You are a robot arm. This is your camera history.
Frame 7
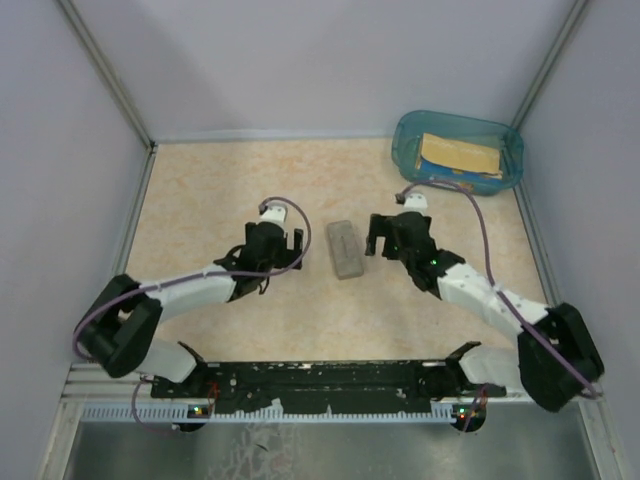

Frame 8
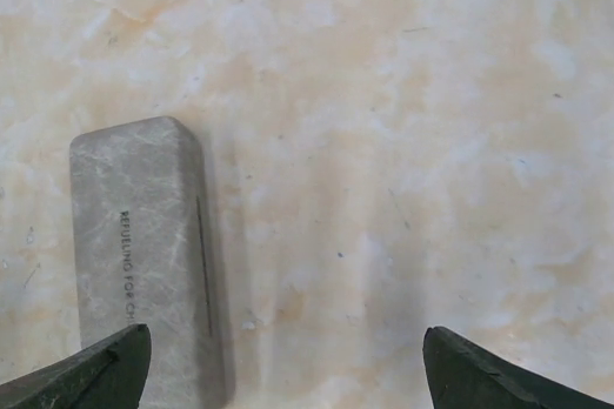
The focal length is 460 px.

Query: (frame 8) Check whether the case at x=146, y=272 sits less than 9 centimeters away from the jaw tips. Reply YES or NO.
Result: NO
